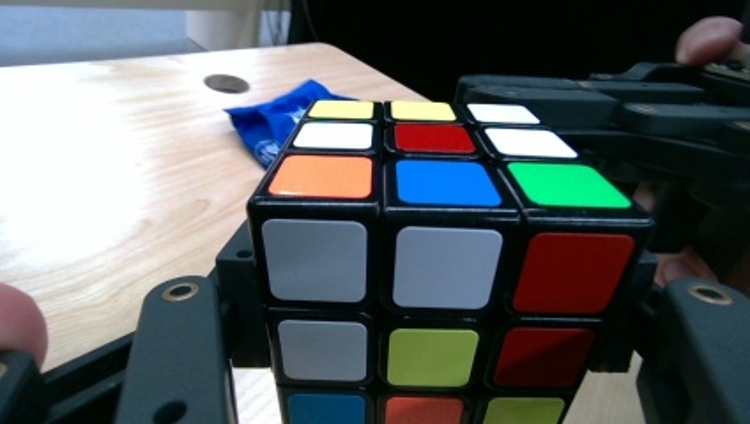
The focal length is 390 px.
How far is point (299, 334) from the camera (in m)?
0.073
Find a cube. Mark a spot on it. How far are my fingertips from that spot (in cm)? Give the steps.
Where the fingertips would meet: at (408, 218), depth: about 11.2 cm
Cube: at (434, 257), depth: about 6.4 cm
Ahead = object depth - fingertip depth = 6.4 - 11.2 = -4.8 cm
Right of the fingertips: about 0.0 cm
Down from the fingertips: about 0.6 cm
Total distance = sqrt(ahead^2 + right^2 + down^2) = sqrt((-4.8)^2 + 0.0^2 + 0.6^2) = 4.8 cm
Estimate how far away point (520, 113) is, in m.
0.101
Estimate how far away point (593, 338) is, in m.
0.071
